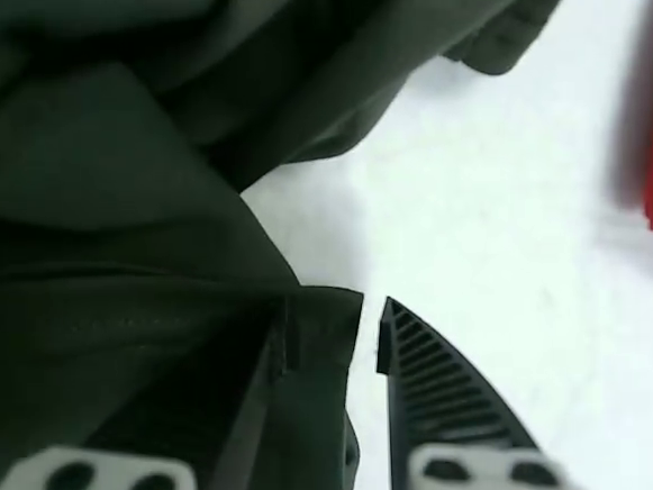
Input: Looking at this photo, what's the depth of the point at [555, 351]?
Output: about 14.1 centimetres
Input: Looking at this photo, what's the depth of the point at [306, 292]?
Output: about 12.9 centimetres
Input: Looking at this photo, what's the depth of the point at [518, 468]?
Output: about 7.6 centimetres
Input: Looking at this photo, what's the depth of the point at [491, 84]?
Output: about 12.6 centimetres
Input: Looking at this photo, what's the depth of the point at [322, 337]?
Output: about 12.8 centimetres
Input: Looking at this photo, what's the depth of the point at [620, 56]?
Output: about 12.5 centimetres
